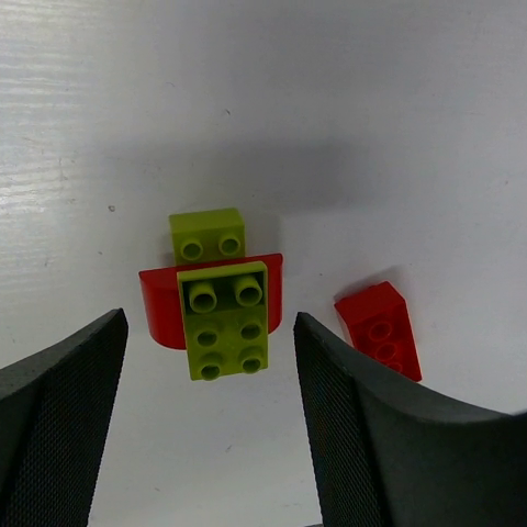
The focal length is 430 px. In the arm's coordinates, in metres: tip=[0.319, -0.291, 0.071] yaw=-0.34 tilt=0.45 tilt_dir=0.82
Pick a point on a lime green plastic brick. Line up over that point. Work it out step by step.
Lime green plastic brick: pixel (211, 235)
Spot straight below the gripper: (207, 311)
Offset right in the picture ≈ 0.008 m
Offset up in the picture ≈ 0.013 m
Picture right, in the arm's axes = (cos(yaw), sin(yaw)) = (cos(-0.34), sin(-0.34)) = (0.943, -0.333)
Picture up, in the arm's axes = (-sin(yaw), cos(yaw)) = (0.333, 0.943)
Move = offset right × picture right + offset up × picture up = 0.008 × (0.943, -0.333) + 0.013 × (0.333, 0.943) = (0.012, 0.010) m
Target = tip + move = (0.319, -0.291) + (0.012, 0.010) = (0.331, -0.281) m
Distance to move = √(0.012² + 0.010²) = 0.016 m
Lined up already (within 0.02 m)? 0.016 < 0.02, so yes
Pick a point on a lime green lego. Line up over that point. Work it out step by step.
Lime green lego: pixel (223, 299)
Spot straight below the gripper: (207, 311)
Offset right in the picture ≈ 0.006 m
Offset up in the picture ≈ 0.004 m
Picture right, in the arm's axes = (cos(yaw), sin(yaw)) = (cos(-0.34), sin(-0.34)) = (0.943, -0.333)
Picture up, in the arm's axes = (-sin(yaw), cos(yaw)) = (0.333, 0.943)
Move = offset right × picture right + offset up × picture up = 0.006 × (0.943, -0.333) + 0.004 × (0.333, 0.943) = (0.007, 0.002) m
Target = tip + move = (0.319, -0.291) + (0.007, 0.002) = (0.326, -0.289) m
Distance to move = √(0.007² + 0.002²) = 0.007 m
Lined up already (within 0.02 m)? 0.007 < 0.02, so yes
